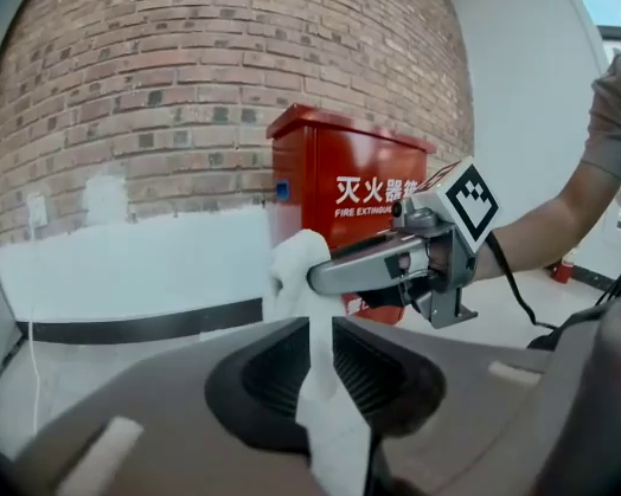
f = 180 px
**I'd like the distance from the camera to the cloth located at column 296, row 262. In mm, please.**
Around 145 mm.

**Determine the additional camera distance of the spot at pixel column 177, row 191 over the spot at pixel column 429, row 279. In mm, please.**
Around 259 mm.

**How far is the spot at pixel column 386, row 278 from where the picture was taken? In mm, please.**
Around 139 mm.

**Please verify whether the lens is less than 300 mm from the spot at pixel column 379, row 88.**
No.

